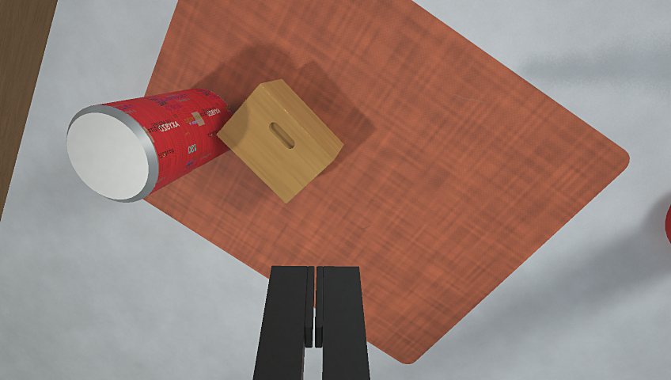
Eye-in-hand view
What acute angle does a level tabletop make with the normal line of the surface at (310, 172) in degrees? 90
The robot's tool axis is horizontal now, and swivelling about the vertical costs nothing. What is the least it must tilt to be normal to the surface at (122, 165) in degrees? 90
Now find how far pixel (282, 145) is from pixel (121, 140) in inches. 4
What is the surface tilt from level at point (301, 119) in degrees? 90
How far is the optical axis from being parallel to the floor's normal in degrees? 24
